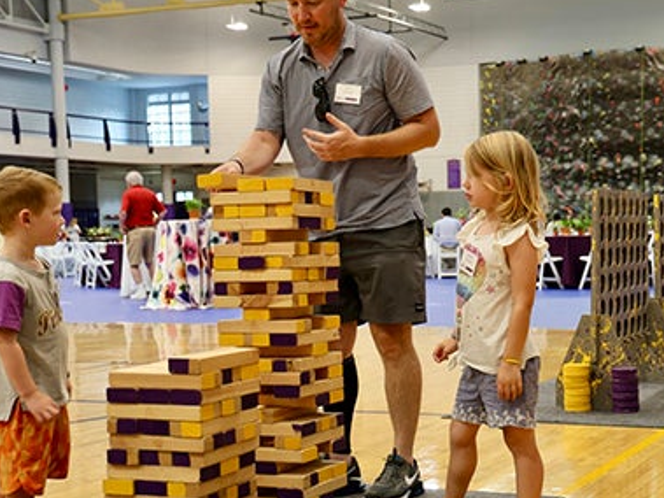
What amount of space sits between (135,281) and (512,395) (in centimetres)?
1250

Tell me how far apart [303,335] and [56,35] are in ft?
82.7

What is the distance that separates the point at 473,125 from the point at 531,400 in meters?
24.3

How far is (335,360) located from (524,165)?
84 cm

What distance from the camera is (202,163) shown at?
30174 mm

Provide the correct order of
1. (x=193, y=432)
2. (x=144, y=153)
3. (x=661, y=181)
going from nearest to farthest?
(x=193, y=432), (x=661, y=181), (x=144, y=153)

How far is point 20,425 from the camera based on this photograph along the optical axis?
2.91 metres

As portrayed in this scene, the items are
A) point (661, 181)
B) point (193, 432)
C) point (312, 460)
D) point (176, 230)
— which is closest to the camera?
point (193, 432)

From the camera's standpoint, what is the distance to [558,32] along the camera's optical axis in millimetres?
25749

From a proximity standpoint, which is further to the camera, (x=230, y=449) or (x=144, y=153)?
(x=144, y=153)

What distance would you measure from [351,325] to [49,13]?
984 inches

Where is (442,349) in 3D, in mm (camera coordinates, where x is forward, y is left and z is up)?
(3179, -315, -288)

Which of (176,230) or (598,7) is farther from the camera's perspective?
(598,7)

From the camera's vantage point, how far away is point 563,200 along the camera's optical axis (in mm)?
25675

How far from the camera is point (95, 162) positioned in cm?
2900

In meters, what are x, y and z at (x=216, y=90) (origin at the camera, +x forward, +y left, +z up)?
(29.53, 3.00, 4.12)

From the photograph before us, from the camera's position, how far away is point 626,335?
19.1 ft

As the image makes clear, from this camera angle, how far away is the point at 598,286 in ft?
17.5

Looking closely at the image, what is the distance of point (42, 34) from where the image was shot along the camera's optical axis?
89.2 ft

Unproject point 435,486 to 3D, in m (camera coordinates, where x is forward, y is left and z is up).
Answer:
(3.80, -0.35, -0.81)

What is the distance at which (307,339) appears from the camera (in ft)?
10.6

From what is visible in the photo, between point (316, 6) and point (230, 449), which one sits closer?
point (230, 449)

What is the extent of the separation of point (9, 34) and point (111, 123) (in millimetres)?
5490
